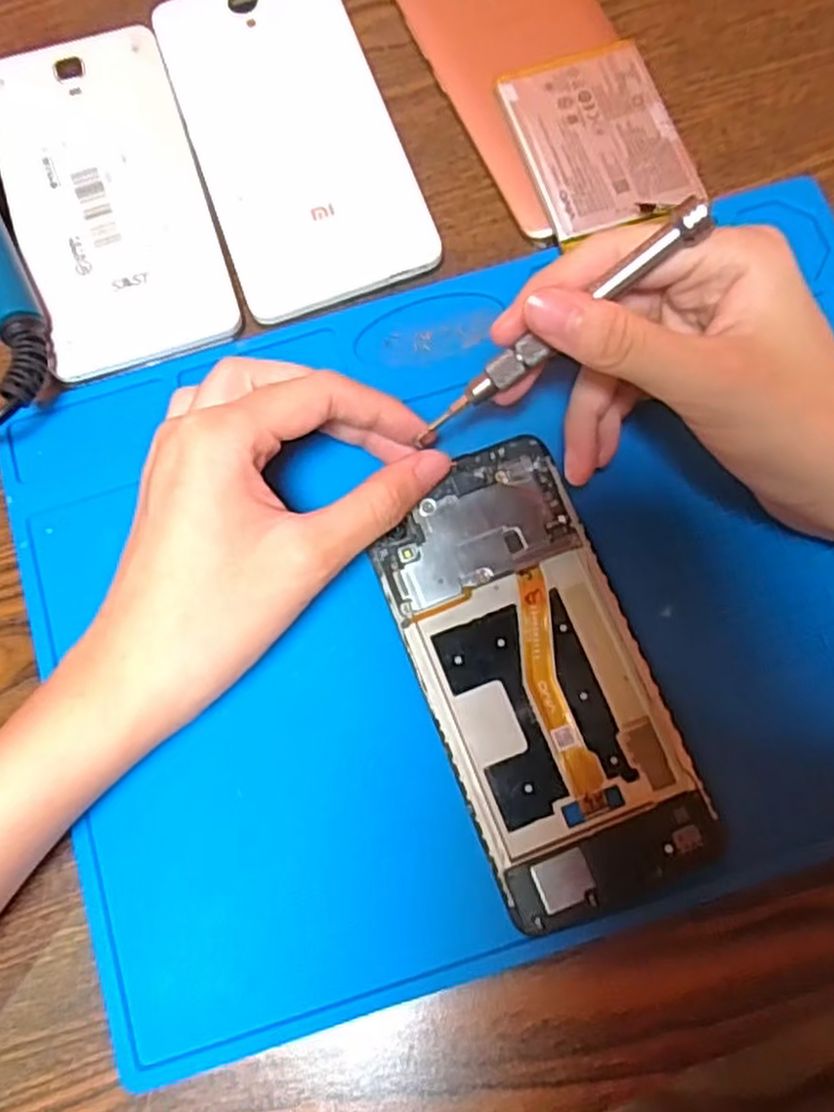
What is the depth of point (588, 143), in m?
0.293
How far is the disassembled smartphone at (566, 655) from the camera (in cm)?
25.2
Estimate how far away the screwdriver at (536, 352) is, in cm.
23.1
